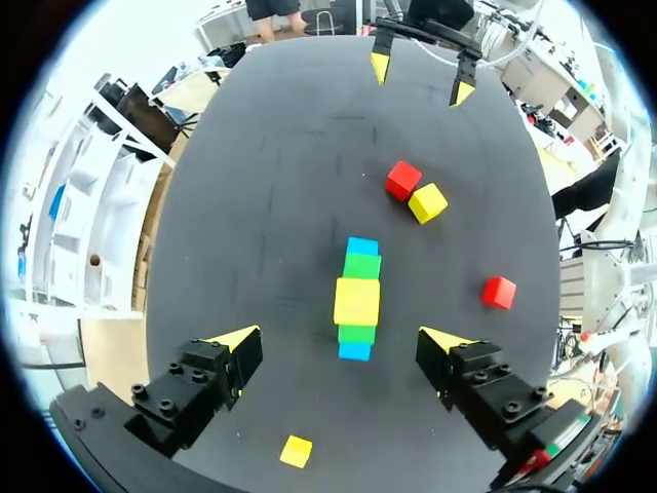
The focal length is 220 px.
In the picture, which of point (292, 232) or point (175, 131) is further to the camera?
point (175, 131)

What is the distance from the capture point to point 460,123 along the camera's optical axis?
0.27 m

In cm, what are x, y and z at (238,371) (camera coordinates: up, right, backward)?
(-5.3, -4.4, -7.8)

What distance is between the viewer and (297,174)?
267mm

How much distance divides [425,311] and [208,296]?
26.8 centimetres

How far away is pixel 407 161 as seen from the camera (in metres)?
0.26

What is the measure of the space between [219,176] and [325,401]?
1.113ft

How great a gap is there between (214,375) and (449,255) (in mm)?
253

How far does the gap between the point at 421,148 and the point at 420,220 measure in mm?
114

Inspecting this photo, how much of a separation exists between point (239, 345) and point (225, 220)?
0.22 metres

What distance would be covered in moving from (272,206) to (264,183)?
0.04 metres

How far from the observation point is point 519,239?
232mm

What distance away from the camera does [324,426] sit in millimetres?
202

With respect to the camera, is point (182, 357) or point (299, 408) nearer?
point (182, 357)

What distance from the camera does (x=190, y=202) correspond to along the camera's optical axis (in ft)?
0.89

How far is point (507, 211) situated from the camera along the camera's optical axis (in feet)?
0.79

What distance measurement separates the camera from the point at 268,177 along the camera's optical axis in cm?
26.9

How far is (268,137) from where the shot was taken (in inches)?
11.18

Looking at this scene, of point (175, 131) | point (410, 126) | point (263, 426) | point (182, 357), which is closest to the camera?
point (182, 357)

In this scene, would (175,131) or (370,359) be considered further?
(175,131)

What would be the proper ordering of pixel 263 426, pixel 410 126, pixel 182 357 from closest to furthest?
pixel 182 357 < pixel 263 426 < pixel 410 126

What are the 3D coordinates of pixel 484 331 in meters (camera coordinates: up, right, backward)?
(-0.101, 0.183, -0.213)

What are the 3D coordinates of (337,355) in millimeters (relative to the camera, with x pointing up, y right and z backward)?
(-117, -1, -221)
